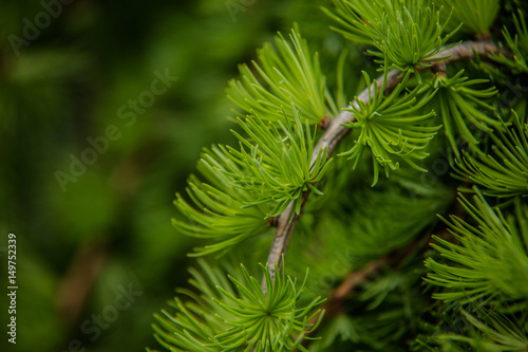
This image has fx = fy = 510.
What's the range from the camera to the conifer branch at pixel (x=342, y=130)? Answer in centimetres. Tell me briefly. The estimated depth of the conifer branch at pixel (x=342, y=130) from the camera is 14 centimetres.
